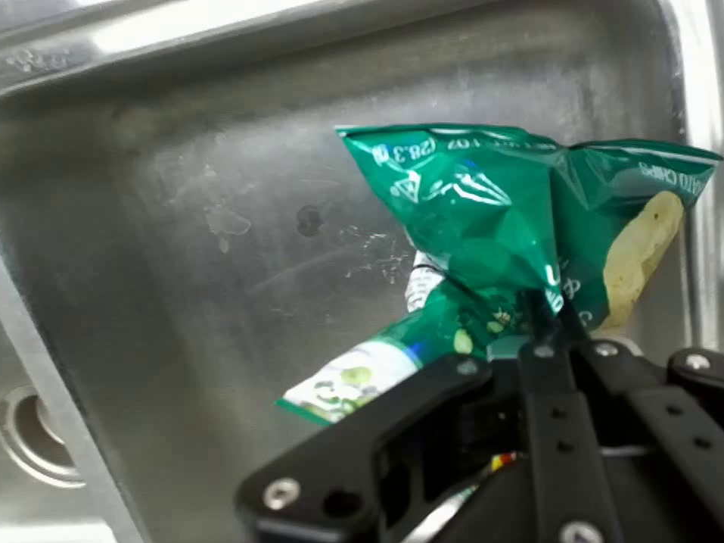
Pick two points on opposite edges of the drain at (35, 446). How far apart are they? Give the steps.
Physical size: about 10.8 cm
Edge pixels: (6, 394), (57, 486)
Size in the image = sqrt((57 - 6)^2 + (486 - 394)^2) = 105 px
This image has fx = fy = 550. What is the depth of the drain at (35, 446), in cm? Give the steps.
Depth = focal length * physical size / size in the image = 550 * 10.8 / 105 = 56.6 cm
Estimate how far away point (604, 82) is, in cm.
33.2
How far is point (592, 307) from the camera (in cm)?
15.9
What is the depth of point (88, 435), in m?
0.345
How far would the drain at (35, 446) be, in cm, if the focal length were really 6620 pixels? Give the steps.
Depth = focal length * physical size / size in the image = 6620 * 10.8 / 105 = 680.9 cm
